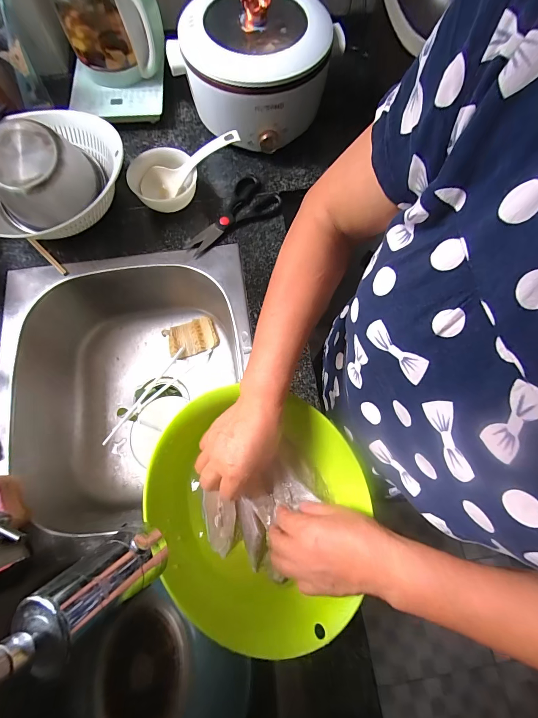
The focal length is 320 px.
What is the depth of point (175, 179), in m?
0.54
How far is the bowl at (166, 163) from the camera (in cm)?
57.8
